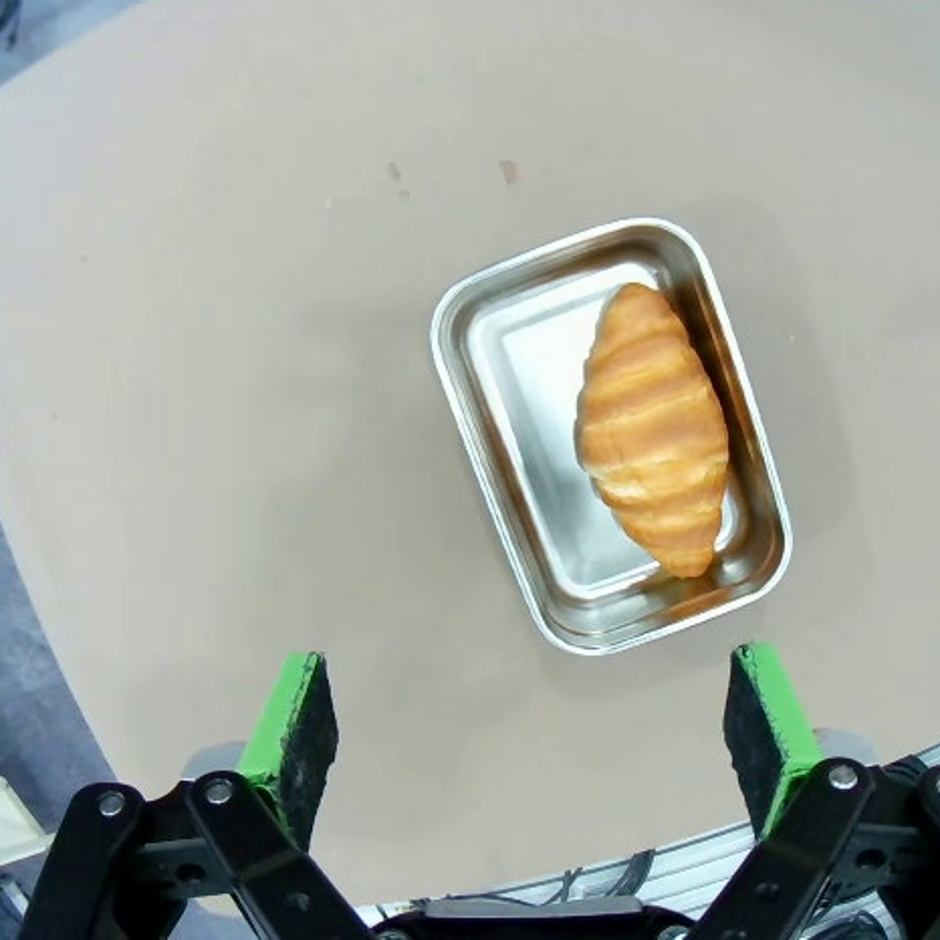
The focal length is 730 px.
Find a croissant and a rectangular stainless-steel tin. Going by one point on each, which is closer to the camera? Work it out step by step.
Croissant: at (652, 424), depth ≈ 32.8 cm
Rectangular stainless-steel tin: at (513, 329), depth ≈ 36.3 cm
Depths: 32.8 < 36.3
Closer: croissant
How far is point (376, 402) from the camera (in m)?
0.37
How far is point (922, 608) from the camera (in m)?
0.38
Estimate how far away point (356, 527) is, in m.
0.39
